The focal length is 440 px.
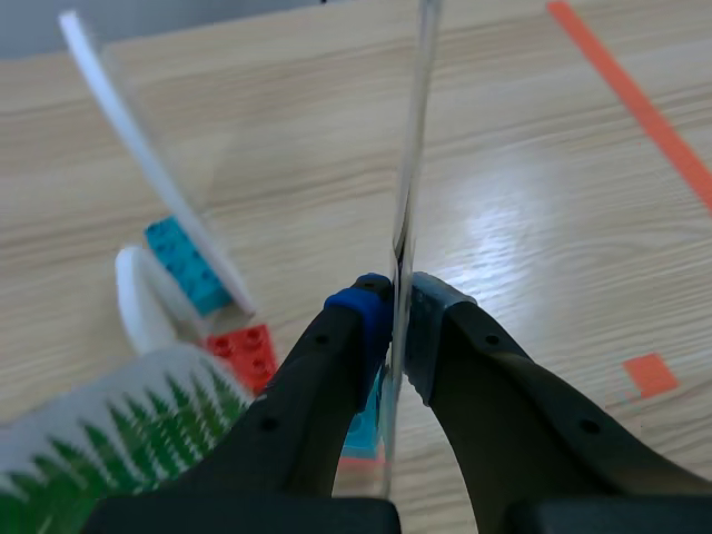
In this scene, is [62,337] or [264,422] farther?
[62,337]

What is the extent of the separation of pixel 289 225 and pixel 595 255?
0.626 ft

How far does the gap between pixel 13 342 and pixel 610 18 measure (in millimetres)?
512

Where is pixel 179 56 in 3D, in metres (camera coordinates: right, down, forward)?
(-0.160, -0.196, 0.384)

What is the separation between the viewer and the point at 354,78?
355 mm

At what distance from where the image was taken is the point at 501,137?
0.314 m

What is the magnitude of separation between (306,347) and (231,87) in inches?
13.01

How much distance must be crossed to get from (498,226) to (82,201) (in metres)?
0.287

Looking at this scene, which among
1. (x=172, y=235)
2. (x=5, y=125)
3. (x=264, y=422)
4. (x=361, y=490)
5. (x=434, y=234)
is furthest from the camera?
(x=5, y=125)

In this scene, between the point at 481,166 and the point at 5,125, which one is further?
the point at 5,125

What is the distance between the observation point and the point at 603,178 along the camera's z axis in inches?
11.43

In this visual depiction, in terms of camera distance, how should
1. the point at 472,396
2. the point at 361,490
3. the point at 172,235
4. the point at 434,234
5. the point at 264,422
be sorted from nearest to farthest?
the point at 264,422
the point at 472,396
the point at 361,490
the point at 172,235
the point at 434,234

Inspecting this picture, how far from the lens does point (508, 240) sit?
27.1 cm

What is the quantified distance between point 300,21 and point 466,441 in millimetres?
412

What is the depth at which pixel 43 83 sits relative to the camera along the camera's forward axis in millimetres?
377

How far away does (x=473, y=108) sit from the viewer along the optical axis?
0.330m

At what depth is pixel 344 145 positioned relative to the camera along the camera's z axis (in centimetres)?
31.9

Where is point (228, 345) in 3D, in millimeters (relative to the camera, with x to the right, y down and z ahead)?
(-66, 35, 221)

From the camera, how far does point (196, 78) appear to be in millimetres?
368

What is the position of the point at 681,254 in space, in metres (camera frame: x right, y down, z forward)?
(0.192, -0.013, 0.259)

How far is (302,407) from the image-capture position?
0.235 ft

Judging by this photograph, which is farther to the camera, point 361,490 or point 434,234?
point 434,234

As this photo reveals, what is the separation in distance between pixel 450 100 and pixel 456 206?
0.103 m
